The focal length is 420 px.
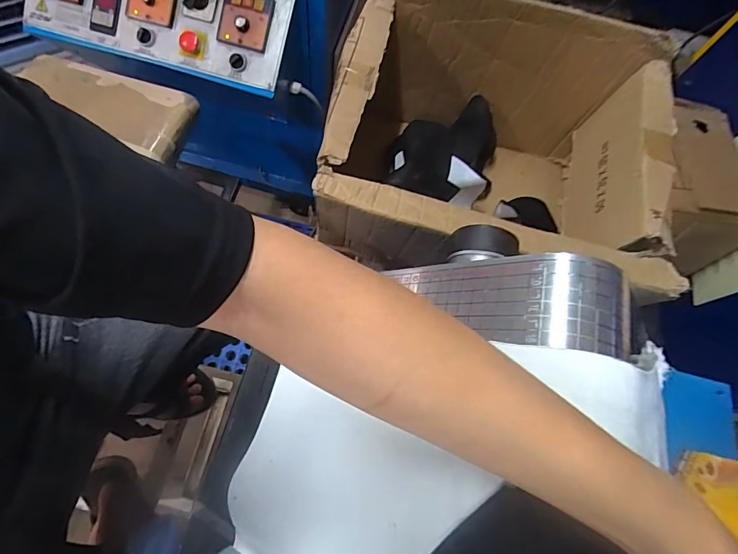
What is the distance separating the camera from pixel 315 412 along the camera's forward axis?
14.22 inches

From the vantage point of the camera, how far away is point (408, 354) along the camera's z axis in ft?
0.586

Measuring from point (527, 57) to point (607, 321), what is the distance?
67.5cm

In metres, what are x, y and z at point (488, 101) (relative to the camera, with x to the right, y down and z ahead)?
(0.245, -0.365, 0.885)

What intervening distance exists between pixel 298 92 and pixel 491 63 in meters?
0.386

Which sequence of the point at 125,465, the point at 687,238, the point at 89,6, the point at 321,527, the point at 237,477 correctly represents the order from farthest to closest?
the point at 687,238
the point at 89,6
the point at 125,465
the point at 237,477
the point at 321,527

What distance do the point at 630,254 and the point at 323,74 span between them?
2.368 feet

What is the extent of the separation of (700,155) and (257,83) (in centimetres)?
114.1

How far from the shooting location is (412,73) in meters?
0.846

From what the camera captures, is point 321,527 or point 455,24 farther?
point 455,24

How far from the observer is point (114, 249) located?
149 mm

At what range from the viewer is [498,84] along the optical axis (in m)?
0.844

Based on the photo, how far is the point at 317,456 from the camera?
0.345 metres

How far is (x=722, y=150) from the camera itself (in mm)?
1196

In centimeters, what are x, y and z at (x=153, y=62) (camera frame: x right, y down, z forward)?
(-42.9, -42.7, 78.5)

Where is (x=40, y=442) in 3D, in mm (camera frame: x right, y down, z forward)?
(-300, 151, 364)

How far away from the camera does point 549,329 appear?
0.898 ft

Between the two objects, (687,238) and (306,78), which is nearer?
(306,78)

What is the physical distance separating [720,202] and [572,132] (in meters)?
0.496

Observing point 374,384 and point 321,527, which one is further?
point 321,527

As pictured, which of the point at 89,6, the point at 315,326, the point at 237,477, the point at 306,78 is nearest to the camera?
the point at 315,326

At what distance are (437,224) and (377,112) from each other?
0.485m

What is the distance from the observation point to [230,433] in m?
0.433
